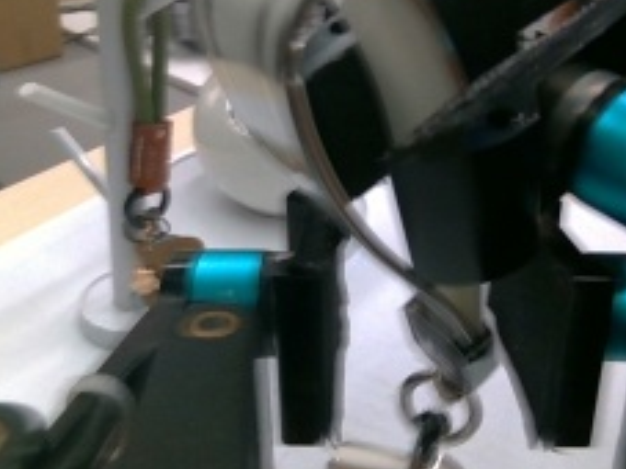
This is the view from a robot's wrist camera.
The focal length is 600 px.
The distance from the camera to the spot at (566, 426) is 8 centimeters.
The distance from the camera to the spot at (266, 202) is 43 centimeters.
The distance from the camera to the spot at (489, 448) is 33 centimeters.
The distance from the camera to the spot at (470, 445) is 33 centimeters.
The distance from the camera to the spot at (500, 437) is 33 centimeters.
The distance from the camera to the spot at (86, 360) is 35 centimeters.
